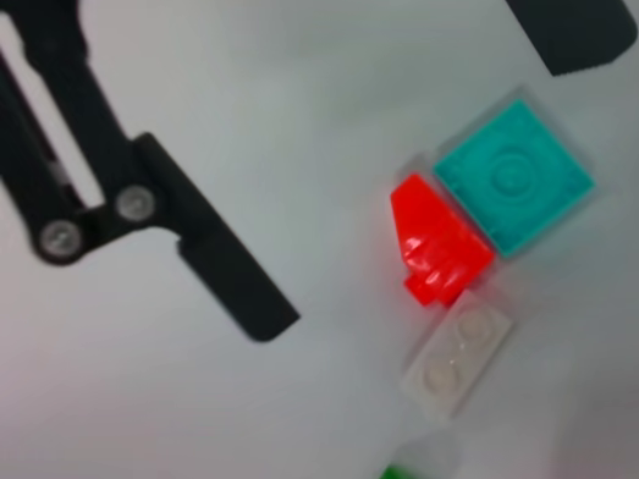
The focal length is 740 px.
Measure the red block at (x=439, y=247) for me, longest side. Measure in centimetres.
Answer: approx. 2.9 cm
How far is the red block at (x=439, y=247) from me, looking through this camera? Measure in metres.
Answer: approx. 0.197 m
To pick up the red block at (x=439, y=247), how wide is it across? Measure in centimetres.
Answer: approx. 2.0 cm
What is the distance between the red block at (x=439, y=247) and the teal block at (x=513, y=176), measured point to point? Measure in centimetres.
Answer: approx. 2.9 cm
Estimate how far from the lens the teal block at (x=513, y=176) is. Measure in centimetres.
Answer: approx. 20.4 cm
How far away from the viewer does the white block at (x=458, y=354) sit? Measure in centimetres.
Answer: approx. 19.6 cm
